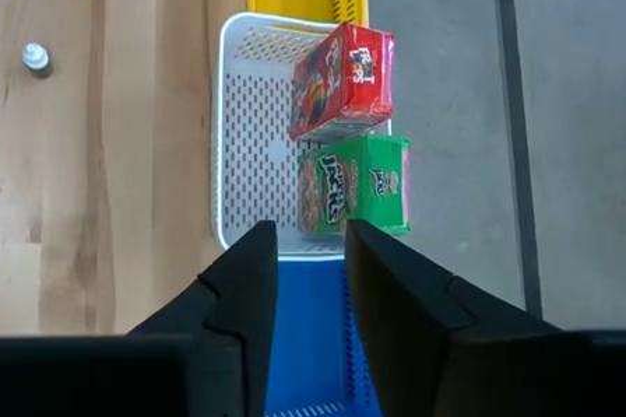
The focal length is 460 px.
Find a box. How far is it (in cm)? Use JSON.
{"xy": [343, 73], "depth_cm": 34.5}
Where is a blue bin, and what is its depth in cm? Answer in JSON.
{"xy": [317, 381], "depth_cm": 42.6}
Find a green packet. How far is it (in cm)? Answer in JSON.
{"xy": [355, 171], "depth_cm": 34.5}
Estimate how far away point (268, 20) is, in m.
0.369
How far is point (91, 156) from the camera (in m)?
0.392
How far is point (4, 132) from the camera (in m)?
0.373
